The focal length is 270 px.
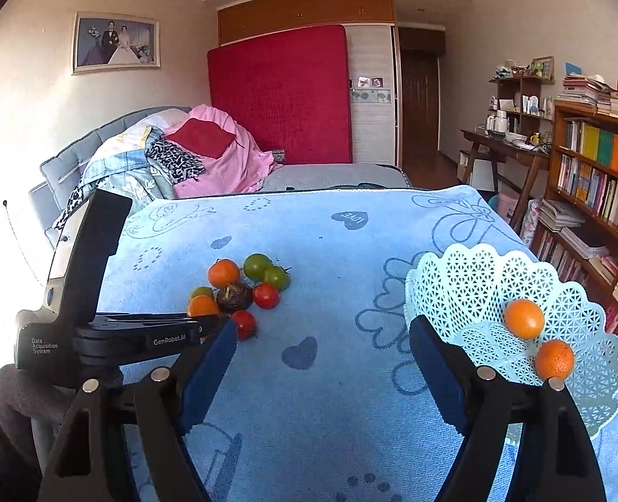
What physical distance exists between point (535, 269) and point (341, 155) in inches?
119.54

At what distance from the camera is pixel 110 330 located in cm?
10.7

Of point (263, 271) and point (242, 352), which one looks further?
point (263, 271)

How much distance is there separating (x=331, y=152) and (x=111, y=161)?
2.474 m

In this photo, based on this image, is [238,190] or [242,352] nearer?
[242,352]

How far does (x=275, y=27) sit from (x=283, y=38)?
0.410 meters

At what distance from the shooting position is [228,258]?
0.375m

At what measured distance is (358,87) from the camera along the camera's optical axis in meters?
2.893

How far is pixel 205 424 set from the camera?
16.8cm

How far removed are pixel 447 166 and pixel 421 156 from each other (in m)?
0.709

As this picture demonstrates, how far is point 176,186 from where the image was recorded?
1151 millimetres

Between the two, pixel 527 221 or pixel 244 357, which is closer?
pixel 244 357

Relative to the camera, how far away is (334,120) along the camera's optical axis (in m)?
2.830

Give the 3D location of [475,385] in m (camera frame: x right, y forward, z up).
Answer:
(0.051, 0.064, -0.042)

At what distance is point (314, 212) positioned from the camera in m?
0.488

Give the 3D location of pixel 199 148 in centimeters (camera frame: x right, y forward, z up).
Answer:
(-75.3, 162.1, 69.2)

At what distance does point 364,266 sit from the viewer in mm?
330

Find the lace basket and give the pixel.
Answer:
(476, 287)
